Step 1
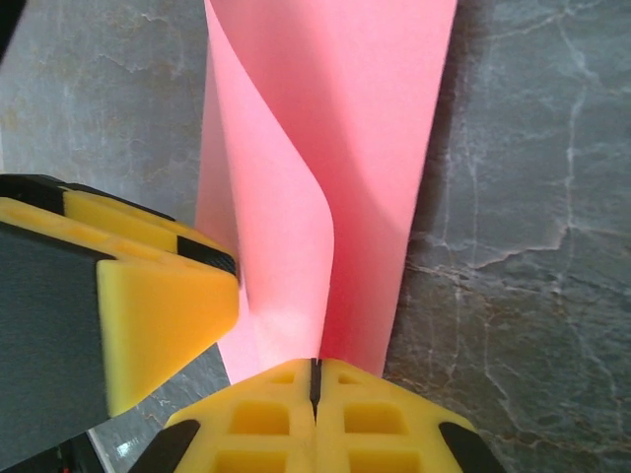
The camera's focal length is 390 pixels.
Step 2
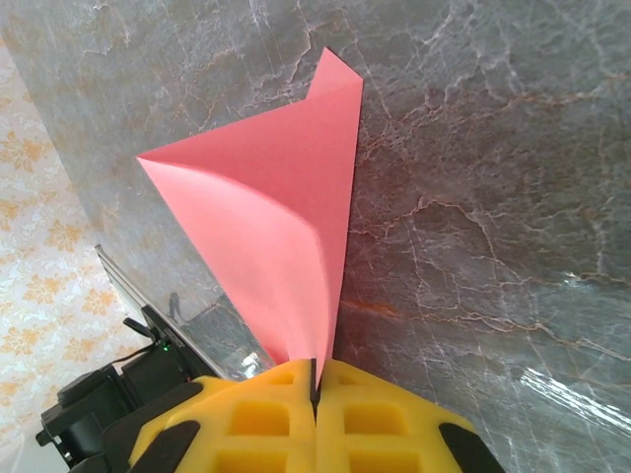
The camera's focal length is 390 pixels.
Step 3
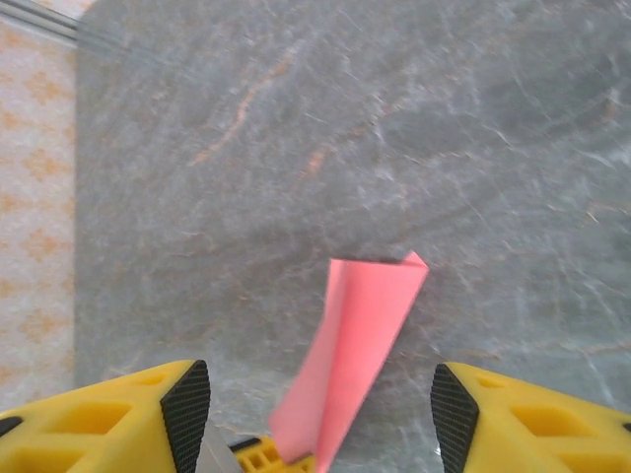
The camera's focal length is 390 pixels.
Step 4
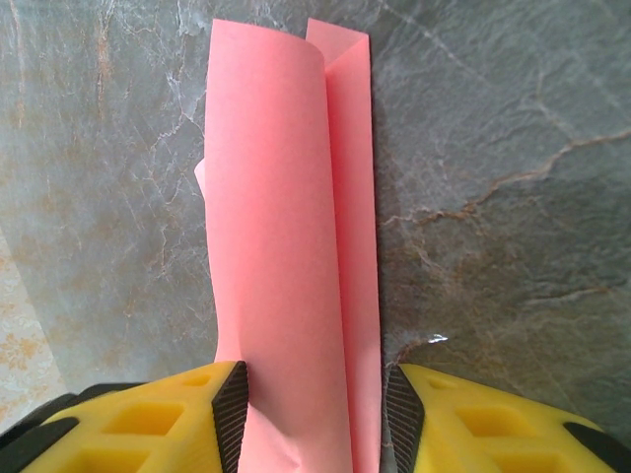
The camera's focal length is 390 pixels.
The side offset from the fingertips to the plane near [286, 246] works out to 0.7 centimeters to the left.
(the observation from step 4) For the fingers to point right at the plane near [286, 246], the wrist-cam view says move up.
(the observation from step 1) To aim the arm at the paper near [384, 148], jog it 1.4 centimeters to the right and 5.2 centimeters up.
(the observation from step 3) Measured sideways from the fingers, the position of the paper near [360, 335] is 2.9 centimeters to the right.
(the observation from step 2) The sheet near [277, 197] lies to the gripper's left.
